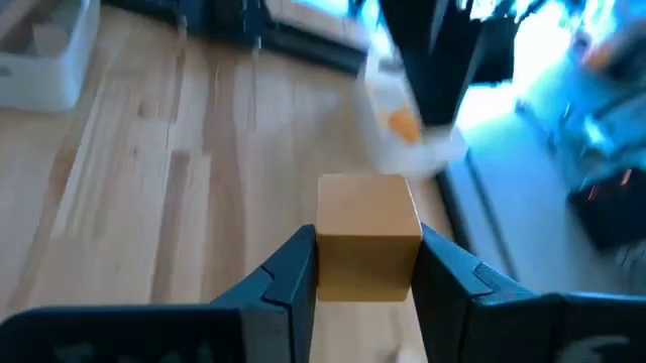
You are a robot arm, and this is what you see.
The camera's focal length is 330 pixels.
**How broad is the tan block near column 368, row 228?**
29 mm

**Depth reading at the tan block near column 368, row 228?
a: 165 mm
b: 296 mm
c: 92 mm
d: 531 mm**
c

